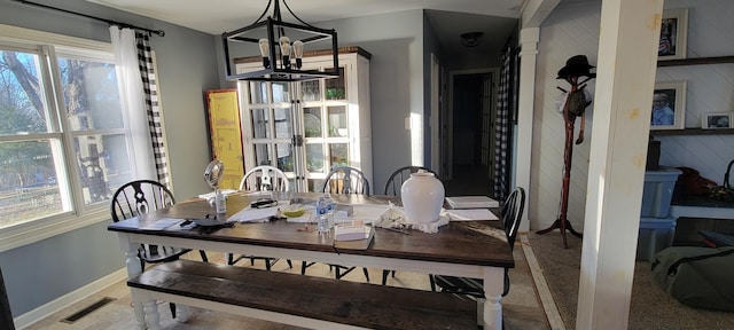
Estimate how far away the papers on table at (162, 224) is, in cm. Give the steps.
Endpoints: (140, 228), (184, 219)
Physical size: about 25.5 cm
Size in the image = sqrt((184 - 140)^2 + (228 - 219)^2) = 45 px
Focal length: about 330 px
Depth = focal length * physical size / size in the image = 330 * 25.5 / 45 = 187.0 cm
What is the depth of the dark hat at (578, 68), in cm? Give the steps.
Endpoints: (556, 77), (595, 75)
Physical size: about 32.7 cm
Size in the image = sqrt((595 - 556)^2 + (77 - 75)^2) = 39 px
Depth = focal length * physical size / size in the image = 330 * 32.7 / 39 = 276.7 cm
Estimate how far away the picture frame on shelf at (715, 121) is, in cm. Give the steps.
Endpoints: (701, 121), (733, 120)
Physical size: about 27.1 cm
Size in the image = sqrt((733 - 701)^2 + (121 - 120)^2) = 32 px
Depth = focal length * physical size / size in the image = 330 * 27.1 / 32 = 279.5 cm
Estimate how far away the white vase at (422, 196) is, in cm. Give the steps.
Endpoints: (422, 169), (422, 224)
Physical size: about 26.8 cm
Size in the image = 224 - 169 = 55 px
Depth = focal length * physical size / size in the image = 330 * 26.8 / 55 = 160.8 cm
